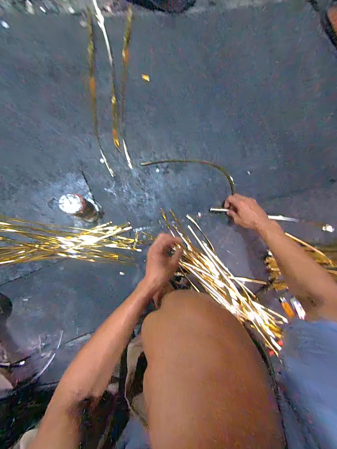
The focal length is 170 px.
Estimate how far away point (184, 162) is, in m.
0.58
